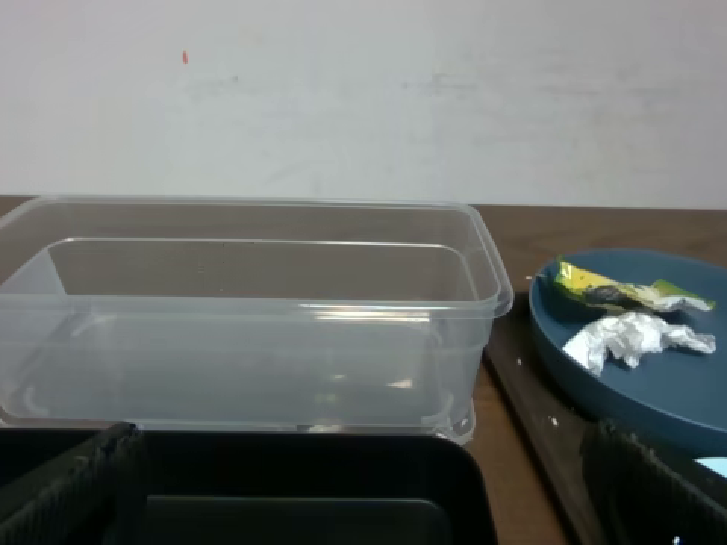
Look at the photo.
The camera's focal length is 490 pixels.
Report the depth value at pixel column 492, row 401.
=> around 13 inches
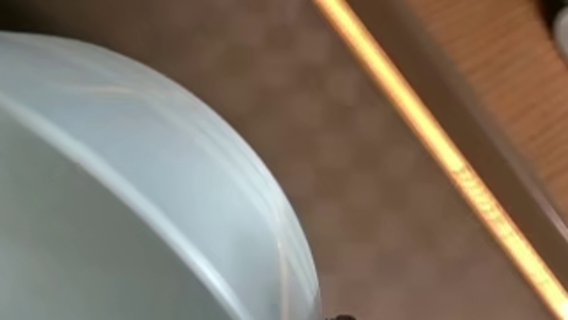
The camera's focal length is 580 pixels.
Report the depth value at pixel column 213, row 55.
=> around 8 inches
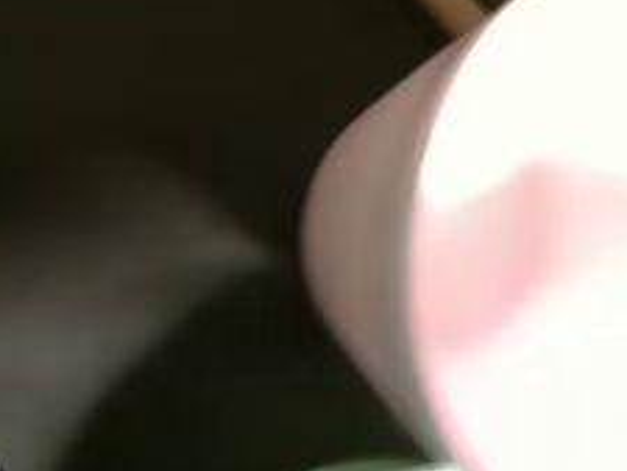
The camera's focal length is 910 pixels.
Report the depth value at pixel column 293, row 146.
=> around 7 inches
